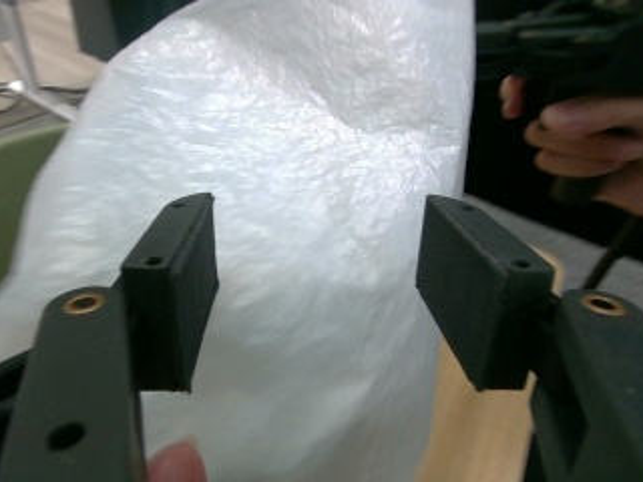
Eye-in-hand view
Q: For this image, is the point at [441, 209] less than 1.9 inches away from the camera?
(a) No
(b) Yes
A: a
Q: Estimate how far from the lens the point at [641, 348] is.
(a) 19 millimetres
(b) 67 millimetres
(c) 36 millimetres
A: b
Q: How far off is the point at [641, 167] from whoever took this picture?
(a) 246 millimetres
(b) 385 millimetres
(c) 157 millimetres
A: a
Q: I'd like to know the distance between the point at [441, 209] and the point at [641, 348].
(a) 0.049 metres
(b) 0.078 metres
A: a
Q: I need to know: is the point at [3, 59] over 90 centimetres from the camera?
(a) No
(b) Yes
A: b
